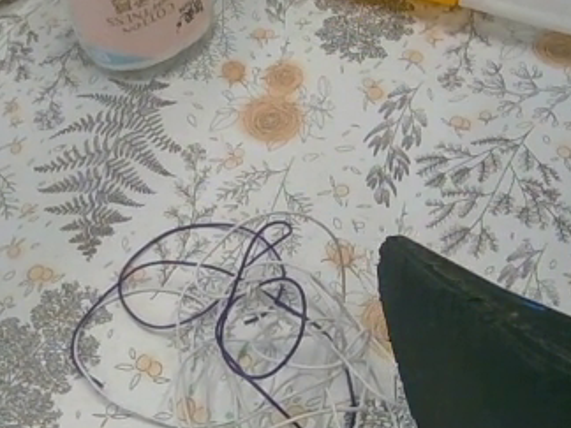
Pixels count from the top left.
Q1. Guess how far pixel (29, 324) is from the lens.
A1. 414 mm

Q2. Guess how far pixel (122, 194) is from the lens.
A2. 464 mm

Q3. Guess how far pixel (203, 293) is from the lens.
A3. 426 mm

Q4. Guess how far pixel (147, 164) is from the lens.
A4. 479 mm

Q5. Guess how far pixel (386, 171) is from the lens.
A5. 475 mm

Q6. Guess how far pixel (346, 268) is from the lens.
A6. 437 mm

